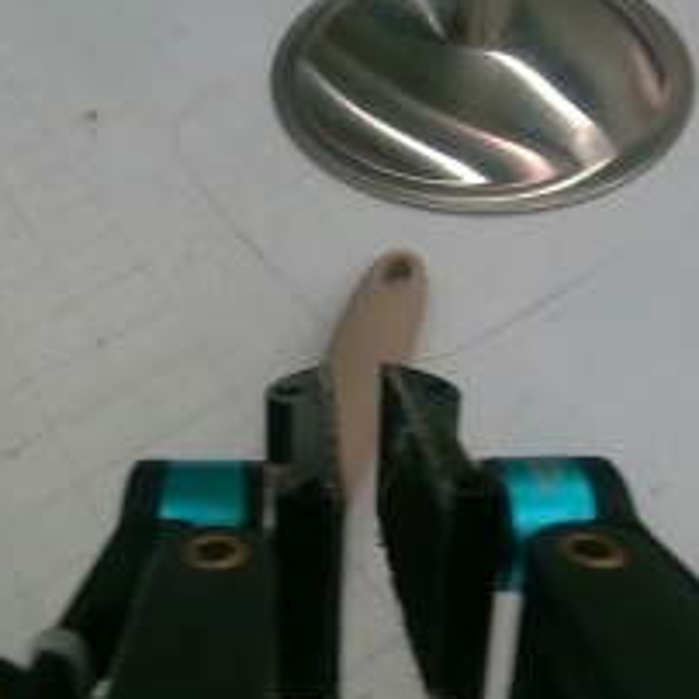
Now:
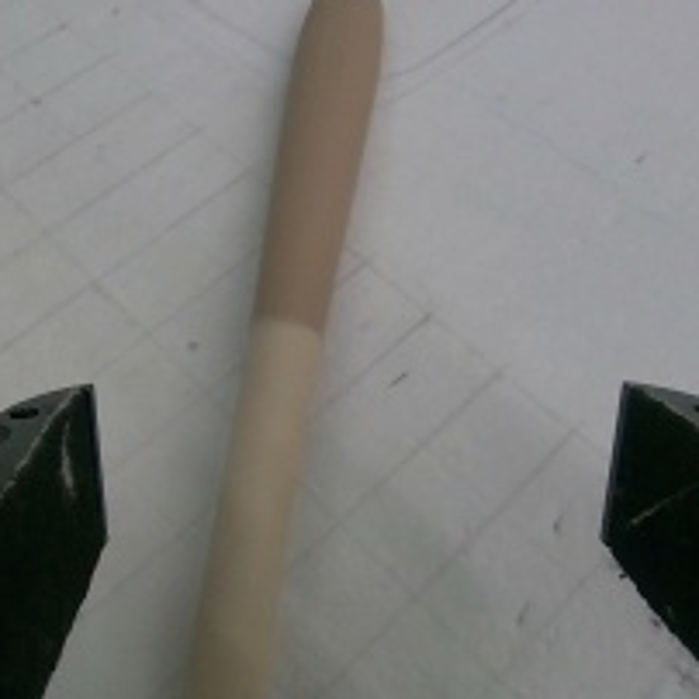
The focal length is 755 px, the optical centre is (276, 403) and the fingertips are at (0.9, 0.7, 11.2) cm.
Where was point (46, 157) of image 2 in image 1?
[97, 402]
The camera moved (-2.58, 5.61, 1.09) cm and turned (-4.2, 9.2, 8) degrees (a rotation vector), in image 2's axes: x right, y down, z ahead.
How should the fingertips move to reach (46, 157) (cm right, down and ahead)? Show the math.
Match in image 1: (97, 402)
Lens distortion: small
Without the rotation = (97, 402) rotated by (4.2, -9.2, -8) degrees = (-40, 380)
Shift in y = 380 - 157 = 223 px
Pixels from centre = 380 - 403 = -23 px
Depth = (focal length · move down - pixels from centre · move ahead) / shift = (755 · 5.61 - (-23) · 1.09) / 223 = (4235.55 - (-25.07)) / 223 = 4260.62 / 223 = 19.1 cm
Right of the camera = (x - centre x) · depth / focal length = (46 - 276) · 19.1 / 755 = -5.8 cm
Down from the camera = (y - centre y) · depth / focal length = (157 - 403) · 19.1 / 755 = -6.2 cm
From the fingertips = (right, down, depth) - fingertips = (-5.8, -6.2, 19.1) - (0.9, 0.7, 11.2) = (-6.7, -6.9, 7.9) cm
Is that point where the fingertips would close? no
